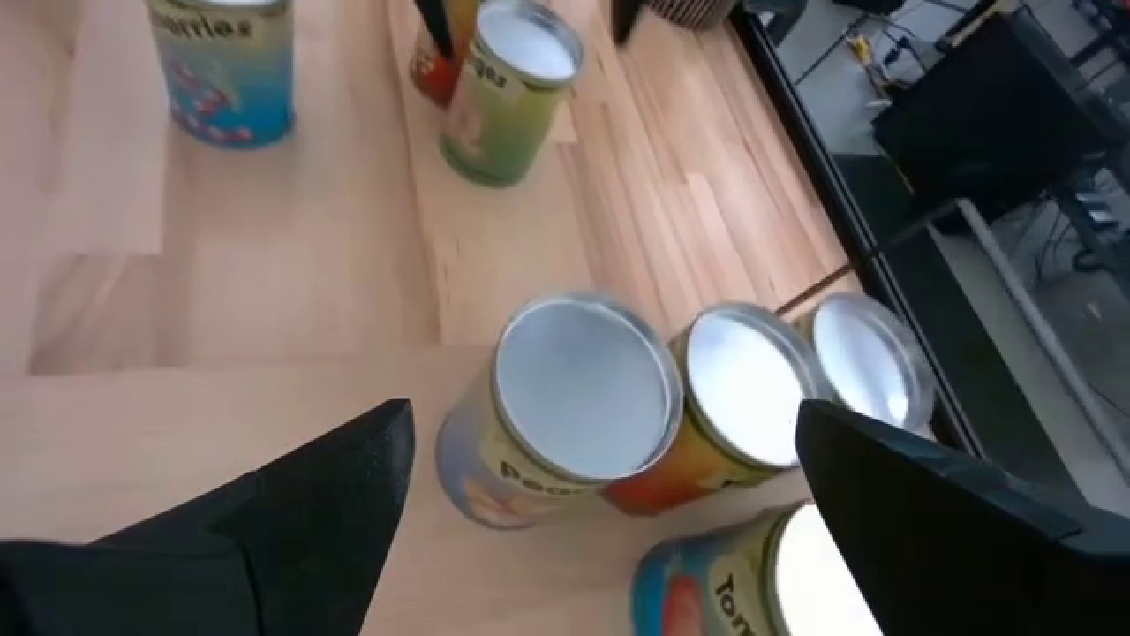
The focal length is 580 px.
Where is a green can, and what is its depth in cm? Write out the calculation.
Location: (527, 50)
Edge pixels: (459, 78), (555, 107)
Size in the image = √((555 - 459)² + (107 - 78)²) = 100 px
Real size ≈ 6.2 cm
Distance = focal length × real size / size in the image = 580 × 6.2 / 100 = 36.0 cm
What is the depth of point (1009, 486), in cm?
7.0
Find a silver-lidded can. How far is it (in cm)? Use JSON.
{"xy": [562, 421], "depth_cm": 18.4}
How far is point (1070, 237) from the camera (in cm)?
253.5
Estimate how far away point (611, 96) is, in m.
0.497
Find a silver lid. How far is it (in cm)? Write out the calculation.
Location: (587, 371)
Edge pixels: (505, 331), (668, 443)
Size in the image = √((668 - 505)² + (443 - 331)²) = 198 px
Real size ≈ 6.6 cm
Distance = focal length × real size / size in the image = 580 × 6.6 / 198 = 19.3 cm
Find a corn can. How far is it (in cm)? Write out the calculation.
Location: (747, 361)
Edge pixels: (689, 501), (776, 317)
Size in the image = √((776 - 689)² + (501 - 317)²) = 204 px
Real size ≈ 8.6 cm
Distance = focal length × real size / size in the image = 580 × 8.6 / 204 = 24.5 cm
